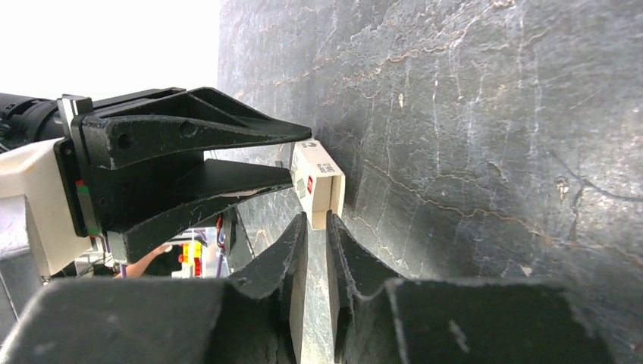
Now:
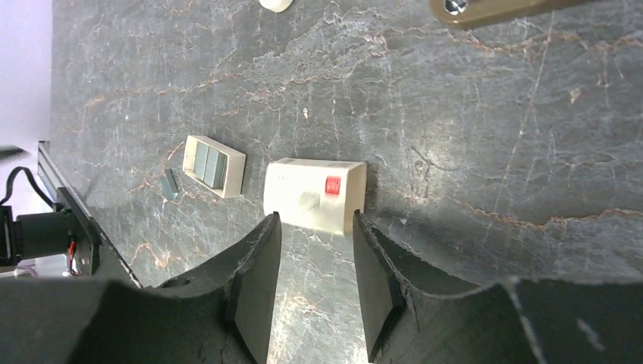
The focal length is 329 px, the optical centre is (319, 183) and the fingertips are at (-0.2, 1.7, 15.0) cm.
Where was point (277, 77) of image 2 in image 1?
[373, 57]
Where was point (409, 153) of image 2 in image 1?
[544, 162]
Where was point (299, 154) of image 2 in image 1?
[391, 153]
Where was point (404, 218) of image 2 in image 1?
[528, 266]
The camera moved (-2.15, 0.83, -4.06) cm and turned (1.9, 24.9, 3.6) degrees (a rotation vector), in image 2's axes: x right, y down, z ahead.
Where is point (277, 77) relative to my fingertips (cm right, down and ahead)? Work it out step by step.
Same point in image 1: (373, 57)
Lens distortion: small
Without the rotation = (373, 57) rotated by (-1.9, -24.9, -3.6) degrees = (220, 67)
Disparity in x = 220 - 277 = -57 px
Pixels from centre = 220 - 319 = -99 px
Depth = (focal length · move right - pixels from centre · move ahead) / disparity = (329 · (-2.15) - (-99) · (-4.06)) / (-57) = (-707.35 - 401.94) / (-57) = -1109.29 / (-57) = 19.5 cm
Right of the camera = (x - centre x) · depth / focal length = (277 - 319) · 19.5 / 329 = -2.5 cm
Down from the camera = (y - centre y) · depth / focal length = (77 - 183) · 19.5 / 329 = -6.3 cm
Offset = (right, down, depth) - fingertips = (-2.5, -6.3, 19.5) - (-0.2, 1.7, 15.0) = (-2.3, -8.0, 4.5) cm
Between the fingers? no
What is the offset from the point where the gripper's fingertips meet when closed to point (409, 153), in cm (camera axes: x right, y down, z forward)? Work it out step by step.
Same point in image 1: (544, 162)
Lens distortion: small
Without the rotation = (544, 162) rotated by (-1.9, -24.9, -3.6) degrees = (373, 168)
Disparity in x = 373 - 409 = -36 px
Pixels from centre = 373 - 319 = 54 px
Depth = (focal length · move right - pixels from centre · move ahead) / disparity = (329 · (-2.15) - 54 · (-4.06)) / (-36) = (-707.35 - (-219.24)) / (-36) = -488.11 / (-36) = 13.6 cm
Right of the camera = (x - centre x) · depth / focal length = (409 - 319) · 13.6 / 329 = 3.7 cm
Down from the camera = (y - centre y) · depth / focal length = (153 - 183) · 13.6 / 329 = -1.2 cm
Offset = (right, down, depth) - fingertips = (3.7, -1.2, 13.6) - (-0.2, 1.7, 15.0) = (3.9, -2.9, -1.4) cm
Between the fingers? no
